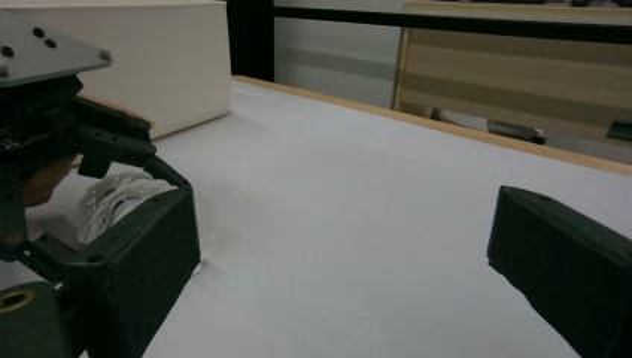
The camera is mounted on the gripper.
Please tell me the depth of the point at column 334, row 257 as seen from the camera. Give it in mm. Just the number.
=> 228
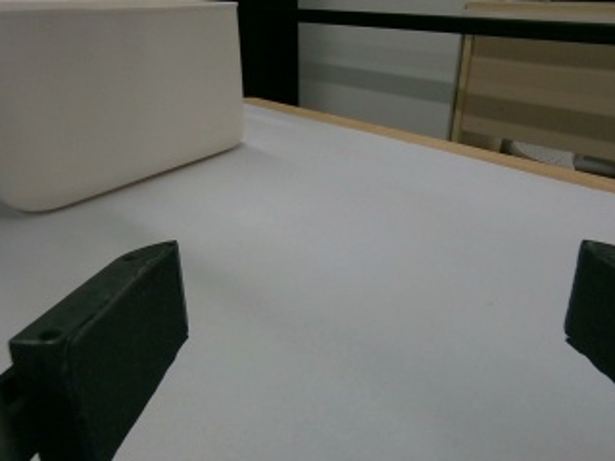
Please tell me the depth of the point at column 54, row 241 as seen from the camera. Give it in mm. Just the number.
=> 321
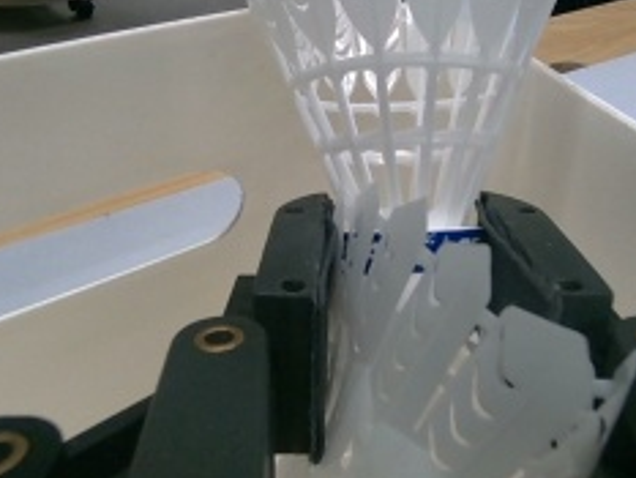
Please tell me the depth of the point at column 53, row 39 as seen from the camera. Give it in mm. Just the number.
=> 1548
